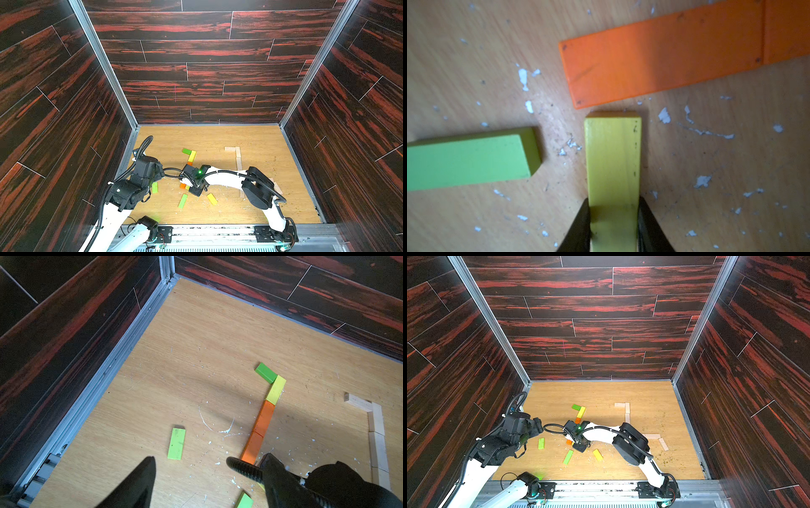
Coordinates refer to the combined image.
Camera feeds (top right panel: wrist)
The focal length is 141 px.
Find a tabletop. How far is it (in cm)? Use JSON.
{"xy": [712, 152], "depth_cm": 8.9}
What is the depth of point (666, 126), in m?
0.085
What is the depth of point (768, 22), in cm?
6.1
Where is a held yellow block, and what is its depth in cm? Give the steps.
Location: (613, 157)
Endpoints: (587, 181), (639, 181)
Size in pixels = 639 - 587 = 52 px
True size ≈ 2.9 cm
Depth = focal length × true size / size in pixels = 141 × 2.9 / 52 = 7.9 cm
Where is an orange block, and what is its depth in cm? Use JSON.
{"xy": [658, 60], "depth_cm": 6.5}
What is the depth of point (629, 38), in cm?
6.4
